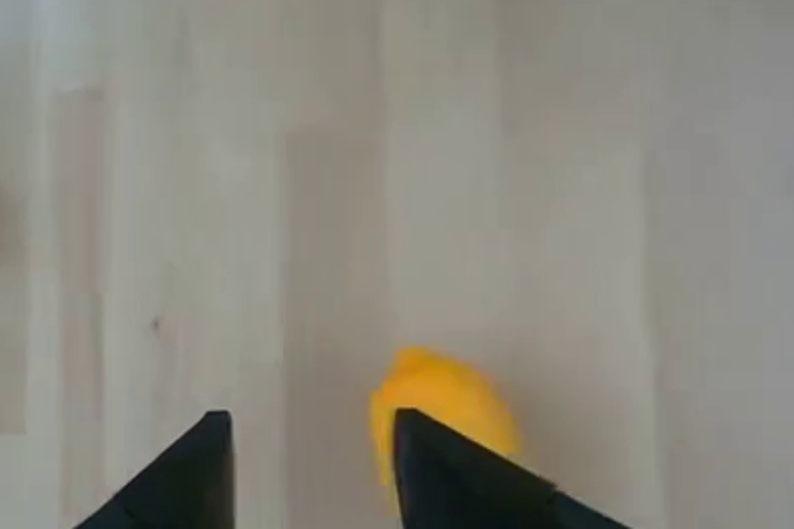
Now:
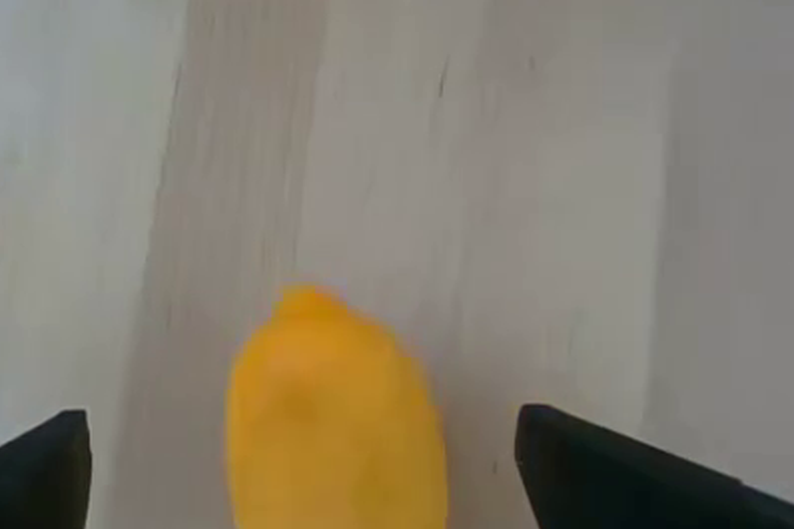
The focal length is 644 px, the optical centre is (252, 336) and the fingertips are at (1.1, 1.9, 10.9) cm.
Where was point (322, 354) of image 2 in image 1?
[432, 394]
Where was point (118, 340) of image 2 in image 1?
[273, 394]
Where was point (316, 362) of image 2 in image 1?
[434, 402]
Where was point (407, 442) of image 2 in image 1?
[500, 441]
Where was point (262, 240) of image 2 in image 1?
[367, 311]
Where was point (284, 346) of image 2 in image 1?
[406, 391]
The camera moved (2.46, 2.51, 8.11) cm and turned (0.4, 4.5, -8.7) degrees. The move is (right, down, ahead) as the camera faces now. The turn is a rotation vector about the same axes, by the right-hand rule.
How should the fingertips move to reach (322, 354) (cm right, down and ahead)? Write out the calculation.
In image 1: (432, 394)
Lens distortion: small
Corrected for the turn = (432, 394) rotated by (-0.4, -4.5, 8.7) degrees = (368, 420)
Disparity in y = 420 - 354 = 66 px
Pixels from centre = 420 - 336 = 84 px
Depth = (focal length * move down - pixels from centre * move ahead) / disparity = (644 * 2.51 - 84 * 8.11) / 66 = (1616.44 - 681.24) / 66 = 935.2 / 66 = 14.2 cm
Right of the camera = (x - centre x) * depth / focal length = (322 - 252) * 14.2 / 644 = 1.5 cm
Down from the camera = (y - centre y) * depth / focal length = (354 - 336) * 14.2 / 644 = 0.4 cm
From the fingertips = (right, down, depth) - fingertips = (1.5, 0.4, 14.2) - (1.1, 1.9, 10.9) = (0.4, -1.5, 3.3) cm
Between the fingers? no
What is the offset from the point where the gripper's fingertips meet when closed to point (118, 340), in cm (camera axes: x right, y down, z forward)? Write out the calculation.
In image 1: (273, 394)
Lens distortion: small
Corrected for the turn = (273, 394) rotated by (-0.4, -4.5, 8.7) degrees = (213, 397)
Disparity in x = 213 - 118 = 95 px
Pixels from centre = 213 - 252 = -39 px
Depth = (focal length * move right - pixels from centre * move ahead) / disparity = (644 * 2.46 - (-39) * 8.11) / 95 = (1584.24 - (-316.29)) / 95 = 1900.53 / 95 = 20.0 cm
Right of the camera = (x - centre x) * depth / focal length = (118 - 252) * 20.0 / 644 = -4.2 cm
Down from the camera = (y - centre y) * depth / focal length = (340 - 336) * 20.0 / 644 = 0.1 cm
From the fingertips = (right, down, depth) - fingertips = (-4.2, 0.1, 20.0) - (1.1, 1.9, 10.9) = (-5.3, -1.8, 9.1) cm
Between the fingers? no
